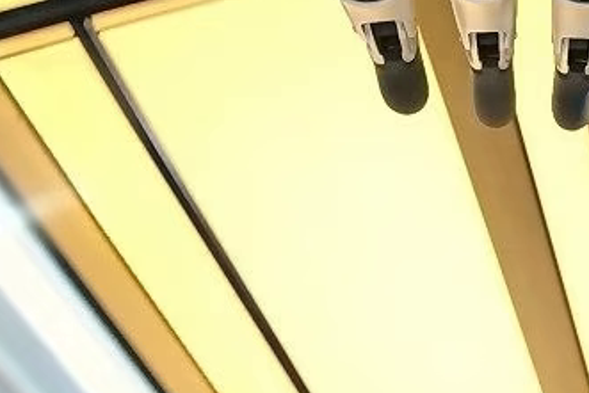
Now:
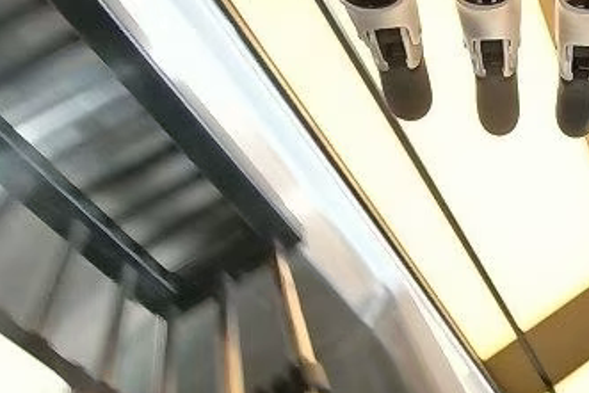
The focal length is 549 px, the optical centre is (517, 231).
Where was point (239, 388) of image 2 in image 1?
out of view
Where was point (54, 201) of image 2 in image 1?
out of view
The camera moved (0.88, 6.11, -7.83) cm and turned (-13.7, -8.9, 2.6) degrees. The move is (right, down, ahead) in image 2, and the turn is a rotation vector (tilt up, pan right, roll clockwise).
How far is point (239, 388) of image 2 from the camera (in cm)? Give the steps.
Match in image 1: out of view, so can't triangulate
Depth by eye ~ 22.7 cm
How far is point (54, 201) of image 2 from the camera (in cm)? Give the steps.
Match in image 1: out of view, so can't triangulate
Depth by eye ~ 23.8 cm
